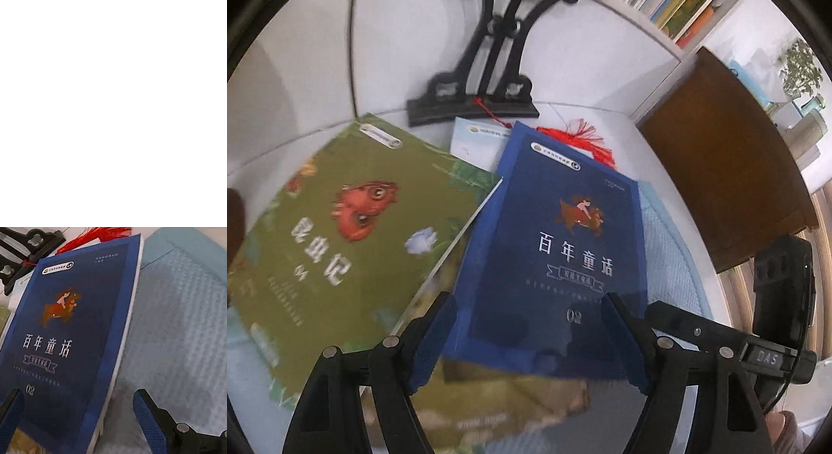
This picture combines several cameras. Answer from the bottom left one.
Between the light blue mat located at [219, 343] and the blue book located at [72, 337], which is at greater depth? The blue book.
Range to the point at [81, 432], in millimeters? Roughly 129 mm.
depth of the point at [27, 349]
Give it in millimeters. Roughly 184 mm.
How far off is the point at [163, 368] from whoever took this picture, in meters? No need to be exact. Roughly 0.13 m.
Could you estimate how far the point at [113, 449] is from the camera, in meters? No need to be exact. Roughly 0.13 m.
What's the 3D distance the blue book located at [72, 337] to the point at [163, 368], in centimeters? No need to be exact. Roughly 8 cm.
